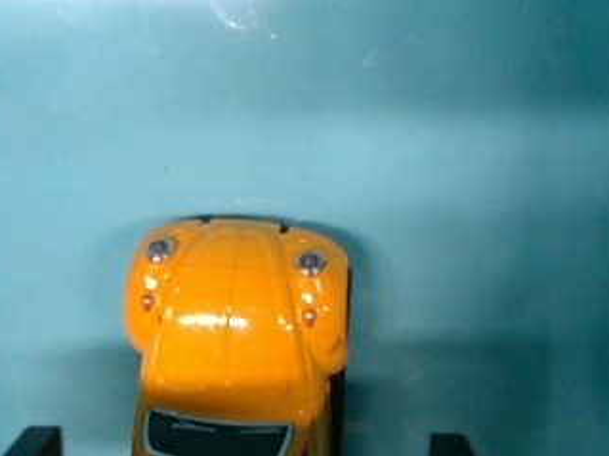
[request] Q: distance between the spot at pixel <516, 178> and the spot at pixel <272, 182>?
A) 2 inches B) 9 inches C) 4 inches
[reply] A)
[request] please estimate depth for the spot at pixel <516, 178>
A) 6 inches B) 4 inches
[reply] A)
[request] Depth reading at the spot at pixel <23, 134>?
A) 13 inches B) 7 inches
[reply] B)
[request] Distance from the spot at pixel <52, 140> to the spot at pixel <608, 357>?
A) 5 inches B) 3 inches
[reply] A)
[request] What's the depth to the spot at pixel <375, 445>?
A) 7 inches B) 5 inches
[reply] A)
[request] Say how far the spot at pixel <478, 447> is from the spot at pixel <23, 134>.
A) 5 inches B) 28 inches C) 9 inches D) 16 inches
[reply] A)
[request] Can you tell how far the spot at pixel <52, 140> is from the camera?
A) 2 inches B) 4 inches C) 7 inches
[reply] C)
